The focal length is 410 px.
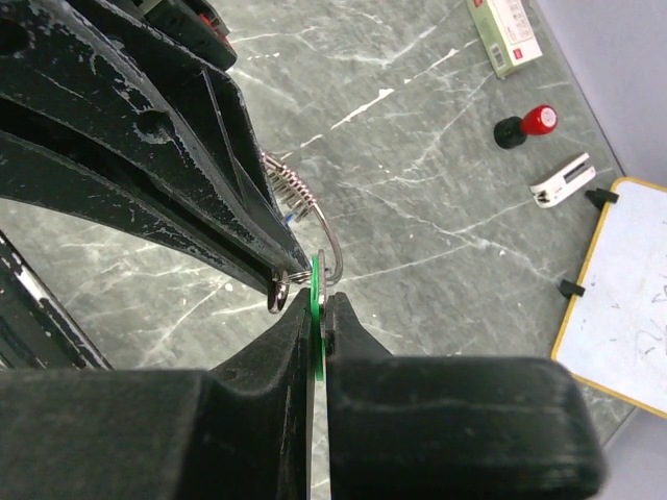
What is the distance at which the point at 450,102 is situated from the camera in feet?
1.75

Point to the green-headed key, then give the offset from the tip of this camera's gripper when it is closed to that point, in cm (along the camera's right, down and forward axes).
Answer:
[317,300], offset (-0.4, 0.0, -2.2)

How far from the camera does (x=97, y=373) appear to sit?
0.04 m

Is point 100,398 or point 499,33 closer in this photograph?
point 100,398

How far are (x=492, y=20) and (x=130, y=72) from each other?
559mm

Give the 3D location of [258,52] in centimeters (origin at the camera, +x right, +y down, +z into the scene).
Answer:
(-9.1, -21.6, 45.2)

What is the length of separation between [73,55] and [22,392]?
68mm

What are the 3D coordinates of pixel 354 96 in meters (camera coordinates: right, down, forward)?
(0.016, -0.180, 0.489)

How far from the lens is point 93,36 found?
0.08 meters

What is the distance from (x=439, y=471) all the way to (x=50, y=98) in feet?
0.31

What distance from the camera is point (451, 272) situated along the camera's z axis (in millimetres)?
527

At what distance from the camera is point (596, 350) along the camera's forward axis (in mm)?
543

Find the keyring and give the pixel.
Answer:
[337,252]

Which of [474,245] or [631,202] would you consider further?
[631,202]

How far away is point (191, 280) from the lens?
42.2 centimetres

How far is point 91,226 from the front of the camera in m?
0.39

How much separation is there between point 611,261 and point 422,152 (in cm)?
31.0

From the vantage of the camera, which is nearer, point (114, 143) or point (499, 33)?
point (114, 143)

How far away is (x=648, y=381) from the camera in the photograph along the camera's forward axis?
0.52m
